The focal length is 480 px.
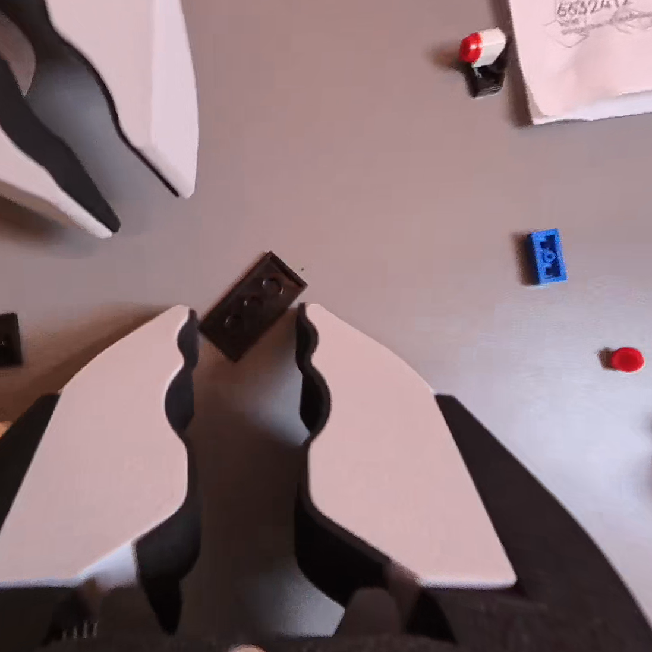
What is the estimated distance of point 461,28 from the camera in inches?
6.56

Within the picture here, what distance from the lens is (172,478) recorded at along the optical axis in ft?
0.238

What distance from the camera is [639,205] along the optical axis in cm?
16.9

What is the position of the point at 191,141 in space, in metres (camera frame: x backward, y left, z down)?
(-0.107, 0.032, -0.042)

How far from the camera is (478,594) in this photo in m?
0.064

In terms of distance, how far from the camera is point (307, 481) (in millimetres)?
76

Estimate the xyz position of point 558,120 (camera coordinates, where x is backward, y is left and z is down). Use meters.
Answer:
(-0.168, -0.070, -0.064)

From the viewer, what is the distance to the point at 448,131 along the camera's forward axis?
0.162m

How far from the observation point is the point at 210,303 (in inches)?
5.67

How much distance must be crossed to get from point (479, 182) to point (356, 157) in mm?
39

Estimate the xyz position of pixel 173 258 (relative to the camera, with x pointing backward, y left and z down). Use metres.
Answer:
(-0.143, 0.048, -0.021)

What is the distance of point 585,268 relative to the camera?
164 millimetres

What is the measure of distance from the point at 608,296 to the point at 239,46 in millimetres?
140

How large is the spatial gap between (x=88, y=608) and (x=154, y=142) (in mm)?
86

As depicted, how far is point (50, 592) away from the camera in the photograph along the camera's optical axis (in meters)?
0.055
